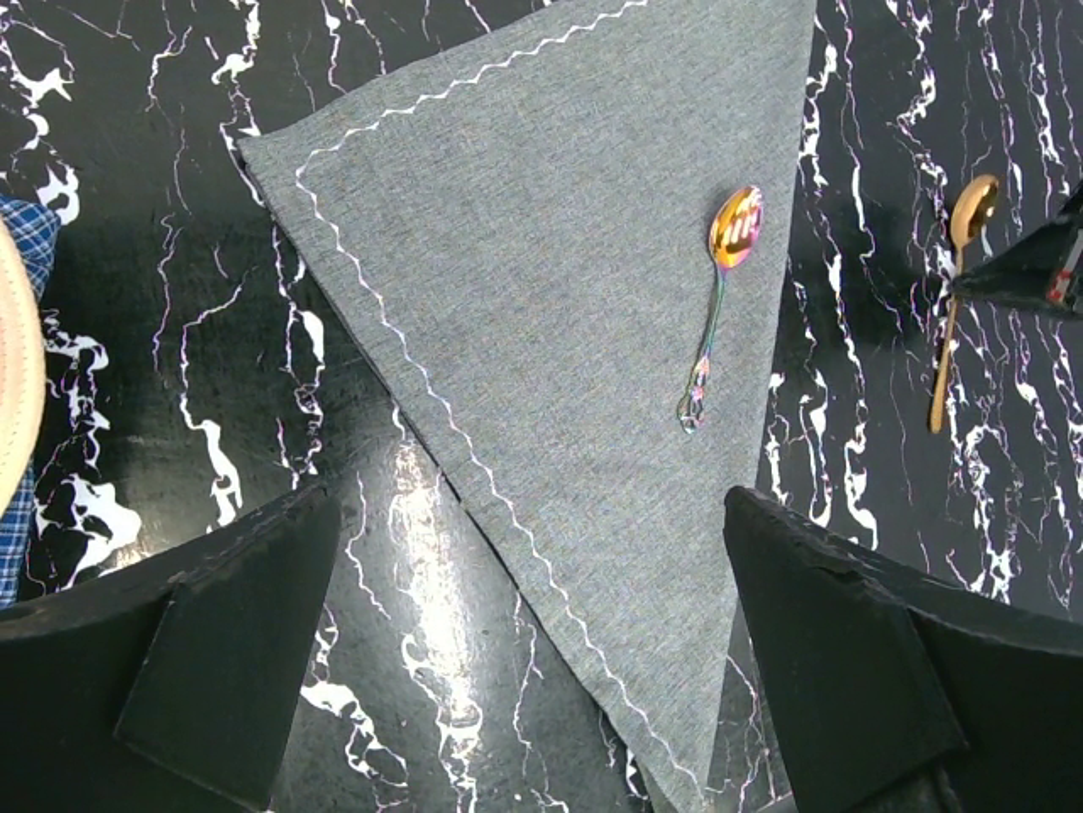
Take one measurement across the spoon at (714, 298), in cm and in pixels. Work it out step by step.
Real span ≈ 15.6 cm
Edge pixels: (679, 415), (748, 187)
Span in the image = √((748 - 679)² + (415 - 187)²) = 238 px
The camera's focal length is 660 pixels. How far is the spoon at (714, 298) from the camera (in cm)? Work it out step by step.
Depth = focal length · real span / span in the image = 660 · 15.6 / 238 = 43.3 cm
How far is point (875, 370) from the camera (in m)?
0.501
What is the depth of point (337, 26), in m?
0.350
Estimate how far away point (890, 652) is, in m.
0.081
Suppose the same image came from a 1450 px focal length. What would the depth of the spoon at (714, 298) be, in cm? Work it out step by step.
Depth = focal length · real span / span in the image = 1450 · 15.6 / 238 = 95.0 cm
